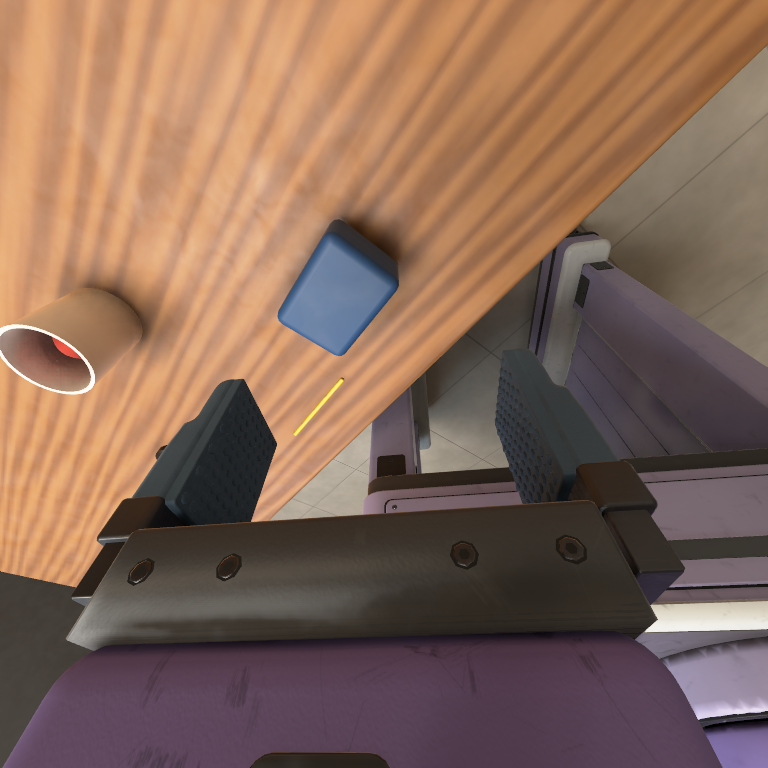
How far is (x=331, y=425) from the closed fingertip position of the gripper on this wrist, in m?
0.292

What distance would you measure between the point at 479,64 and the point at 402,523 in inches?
10.76

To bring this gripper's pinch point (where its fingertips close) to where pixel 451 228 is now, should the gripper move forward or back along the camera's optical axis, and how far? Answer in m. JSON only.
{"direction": "forward", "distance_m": 0.135}

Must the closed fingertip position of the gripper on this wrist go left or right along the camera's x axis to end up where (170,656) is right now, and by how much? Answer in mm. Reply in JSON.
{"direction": "left", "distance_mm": 31}

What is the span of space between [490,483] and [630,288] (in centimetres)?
61.0

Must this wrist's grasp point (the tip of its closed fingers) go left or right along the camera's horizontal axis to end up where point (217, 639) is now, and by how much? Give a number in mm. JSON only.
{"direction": "left", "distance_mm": 24}

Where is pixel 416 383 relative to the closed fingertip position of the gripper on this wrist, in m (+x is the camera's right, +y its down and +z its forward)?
(0.108, -0.009, 0.932)

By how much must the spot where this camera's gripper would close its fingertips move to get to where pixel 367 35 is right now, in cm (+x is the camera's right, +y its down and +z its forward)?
(-0.7, -21.7, 6.7)

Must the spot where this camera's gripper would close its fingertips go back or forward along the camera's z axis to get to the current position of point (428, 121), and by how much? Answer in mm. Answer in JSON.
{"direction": "forward", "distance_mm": 92}

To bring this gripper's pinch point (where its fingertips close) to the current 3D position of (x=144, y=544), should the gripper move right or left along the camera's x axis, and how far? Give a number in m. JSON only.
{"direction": "left", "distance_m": 0.046}

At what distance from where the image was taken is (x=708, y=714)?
252 mm

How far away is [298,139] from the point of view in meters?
0.230

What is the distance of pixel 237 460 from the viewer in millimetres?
114

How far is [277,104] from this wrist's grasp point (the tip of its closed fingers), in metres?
0.223

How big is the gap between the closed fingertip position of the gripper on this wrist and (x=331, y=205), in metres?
0.196

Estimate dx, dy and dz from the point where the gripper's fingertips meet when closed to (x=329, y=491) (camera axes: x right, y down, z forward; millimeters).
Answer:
(-297, 585, 1680)

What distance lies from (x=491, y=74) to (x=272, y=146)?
0.152 m

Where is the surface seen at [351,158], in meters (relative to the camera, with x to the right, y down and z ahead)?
(-0.023, -0.163, 0.237)

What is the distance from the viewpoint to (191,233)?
27.1 centimetres

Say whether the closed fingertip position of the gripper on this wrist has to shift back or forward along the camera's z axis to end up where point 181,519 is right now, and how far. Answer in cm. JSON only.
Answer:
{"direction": "back", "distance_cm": 4.3}
